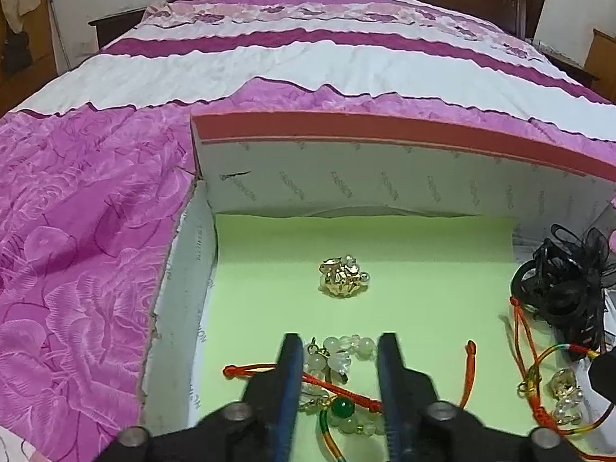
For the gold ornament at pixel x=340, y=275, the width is 2.8 centimetres.
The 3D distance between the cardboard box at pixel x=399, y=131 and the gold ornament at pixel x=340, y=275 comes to 8.0 centimetres.
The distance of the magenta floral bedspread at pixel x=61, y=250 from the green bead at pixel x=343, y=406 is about 20.2 centimetres.
